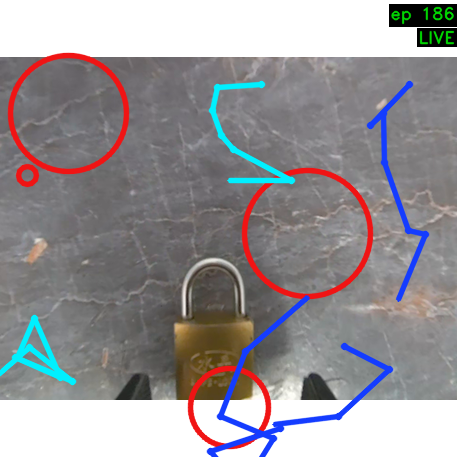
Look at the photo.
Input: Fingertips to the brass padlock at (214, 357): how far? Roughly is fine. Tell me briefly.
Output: My estimate: 1 centimetre.
